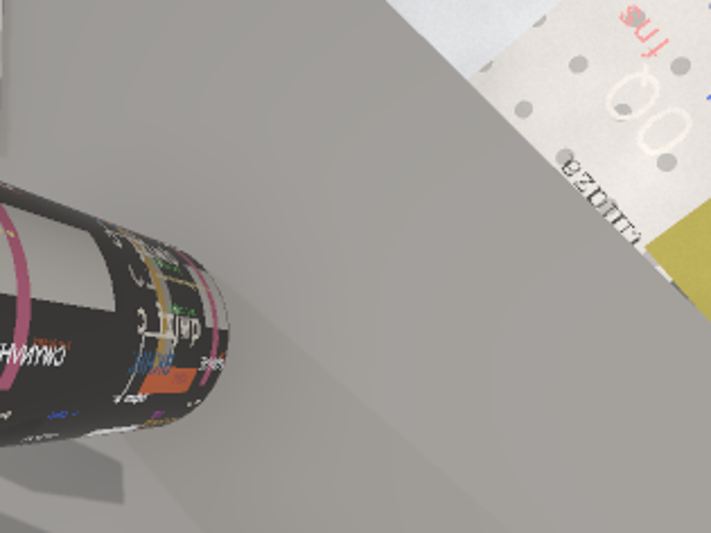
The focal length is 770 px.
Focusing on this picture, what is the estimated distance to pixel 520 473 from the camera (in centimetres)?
19.0

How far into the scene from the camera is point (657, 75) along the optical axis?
19.8 centimetres

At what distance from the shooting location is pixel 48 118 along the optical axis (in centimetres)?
23.3

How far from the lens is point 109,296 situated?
14.7 cm

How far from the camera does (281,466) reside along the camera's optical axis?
0.20 m

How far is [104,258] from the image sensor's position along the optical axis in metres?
0.15

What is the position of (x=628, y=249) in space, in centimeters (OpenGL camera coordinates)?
(6.5, 0.3, -19.3)

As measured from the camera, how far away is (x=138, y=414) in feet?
0.57

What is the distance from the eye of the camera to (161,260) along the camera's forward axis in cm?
18.0

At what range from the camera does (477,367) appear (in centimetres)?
19.6
